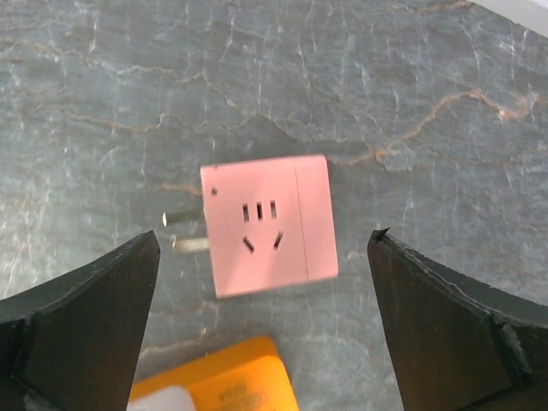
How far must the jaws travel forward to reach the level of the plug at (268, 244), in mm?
13
